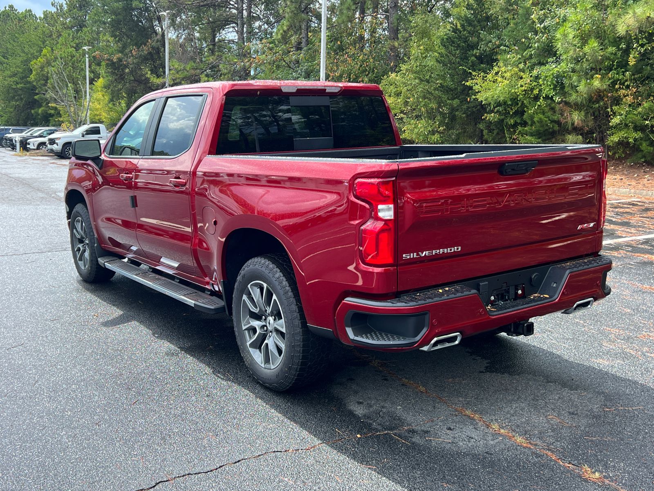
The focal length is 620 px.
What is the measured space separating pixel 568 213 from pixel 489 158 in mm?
871

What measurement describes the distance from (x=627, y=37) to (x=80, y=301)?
694 inches

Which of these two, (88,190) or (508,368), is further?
(88,190)

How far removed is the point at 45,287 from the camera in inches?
259

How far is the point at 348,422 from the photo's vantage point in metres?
3.59

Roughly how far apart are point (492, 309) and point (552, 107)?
1989 cm

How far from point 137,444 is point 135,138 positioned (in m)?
3.13

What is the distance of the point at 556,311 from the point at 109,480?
106 inches

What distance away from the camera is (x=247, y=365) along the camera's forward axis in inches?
164

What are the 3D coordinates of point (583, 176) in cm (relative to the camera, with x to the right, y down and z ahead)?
(160, -43, 386)

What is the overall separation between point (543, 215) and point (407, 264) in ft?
3.45

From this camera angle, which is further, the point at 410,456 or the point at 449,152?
the point at 449,152

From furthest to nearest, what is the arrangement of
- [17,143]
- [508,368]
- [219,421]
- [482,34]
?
[17,143] > [482,34] > [508,368] > [219,421]

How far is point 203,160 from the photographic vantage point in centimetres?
449

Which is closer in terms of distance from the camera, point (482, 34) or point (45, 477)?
point (45, 477)

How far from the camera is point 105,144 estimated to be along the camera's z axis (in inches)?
245

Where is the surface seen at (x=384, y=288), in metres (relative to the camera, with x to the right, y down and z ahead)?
(0.29, 0.22, 3.16)

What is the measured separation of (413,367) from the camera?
4434 mm

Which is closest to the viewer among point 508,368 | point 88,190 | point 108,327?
point 508,368

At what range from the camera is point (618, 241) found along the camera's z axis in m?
9.27

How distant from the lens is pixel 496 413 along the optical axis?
368 cm

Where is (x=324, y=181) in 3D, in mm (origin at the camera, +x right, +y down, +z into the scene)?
(-14, -350, 3355)

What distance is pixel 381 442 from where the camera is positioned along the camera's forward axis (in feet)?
11.0
